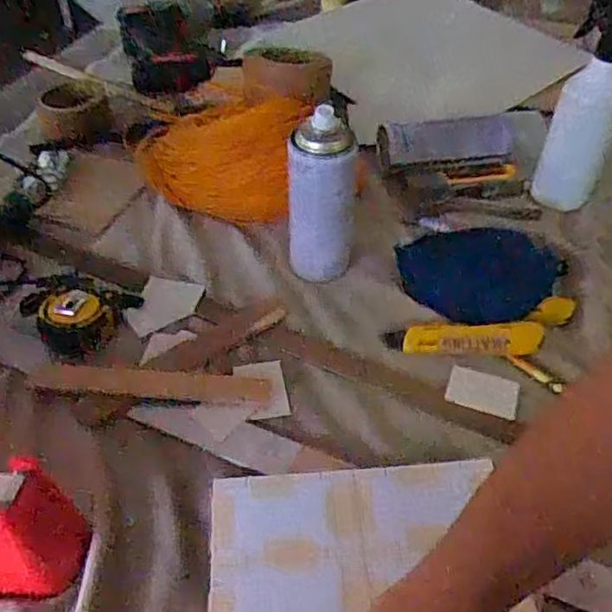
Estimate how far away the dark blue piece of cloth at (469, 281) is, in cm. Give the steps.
Endpoints: (396, 264), (566, 265)
Actual size ≈ 18.4 cm
Size in pixels = √((566 - 396)² + (265 - 264)²) = 170 px
Focal length ≈ 630 px
Distance = focal length × actual size / size in pixels = 630 × 18.4 / 170 = 68.2 cm
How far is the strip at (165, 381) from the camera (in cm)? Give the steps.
Endpoints: (28, 375), (271, 392)
Actual size ≈ 21.8 cm
Size in pixels = √((271 - 28)² + (392 - 375)²) = 244 px
Distance = focal length × actual size / size in pixels = 630 × 21.8 / 244 = 56.3 cm
